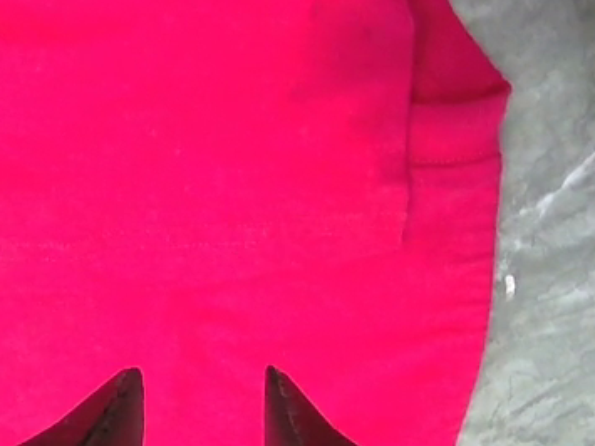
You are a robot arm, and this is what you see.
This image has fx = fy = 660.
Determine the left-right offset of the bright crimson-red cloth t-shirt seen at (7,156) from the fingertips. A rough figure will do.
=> Left by 7 cm
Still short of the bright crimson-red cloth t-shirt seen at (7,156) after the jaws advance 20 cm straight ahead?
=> No
